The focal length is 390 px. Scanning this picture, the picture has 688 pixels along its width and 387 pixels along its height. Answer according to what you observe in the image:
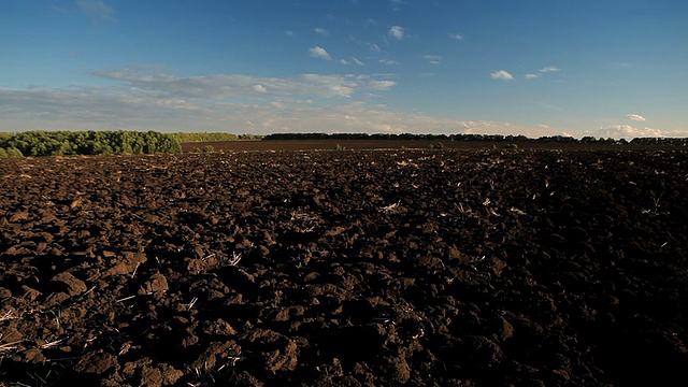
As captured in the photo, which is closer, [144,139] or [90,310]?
[90,310]

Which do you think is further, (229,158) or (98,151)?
(98,151)

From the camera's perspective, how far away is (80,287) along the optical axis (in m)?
4.07

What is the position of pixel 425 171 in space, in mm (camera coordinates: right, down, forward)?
(2376, -645, 11469)

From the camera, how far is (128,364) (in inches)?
114

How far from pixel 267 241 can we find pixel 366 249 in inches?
57.3

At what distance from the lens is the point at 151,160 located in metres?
18.9

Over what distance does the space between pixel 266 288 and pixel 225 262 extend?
1027 millimetres

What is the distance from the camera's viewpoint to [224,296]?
3967 millimetres

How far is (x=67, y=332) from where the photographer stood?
11.1 ft

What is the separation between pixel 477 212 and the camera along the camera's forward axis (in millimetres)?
6797

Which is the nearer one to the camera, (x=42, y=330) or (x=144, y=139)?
(x=42, y=330)

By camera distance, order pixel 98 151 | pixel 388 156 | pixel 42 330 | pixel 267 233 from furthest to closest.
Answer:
pixel 98 151 > pixel 388 156 > pixel 267 233 > pixel 42 330

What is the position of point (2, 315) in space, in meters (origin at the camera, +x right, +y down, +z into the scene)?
(-3.04, 1.09, 3.49)

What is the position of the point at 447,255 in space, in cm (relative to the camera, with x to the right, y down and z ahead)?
(130, 77, 490)

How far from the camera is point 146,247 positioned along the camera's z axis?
541 cm

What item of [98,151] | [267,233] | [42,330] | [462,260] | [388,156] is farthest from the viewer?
[98,151]

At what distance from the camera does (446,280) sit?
14.0 ft

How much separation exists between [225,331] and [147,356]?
598 mm

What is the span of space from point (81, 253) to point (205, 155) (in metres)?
20.3

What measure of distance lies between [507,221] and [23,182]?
1287 centimetres

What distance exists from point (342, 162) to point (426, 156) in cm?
469

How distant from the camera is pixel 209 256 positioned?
16.4 ft
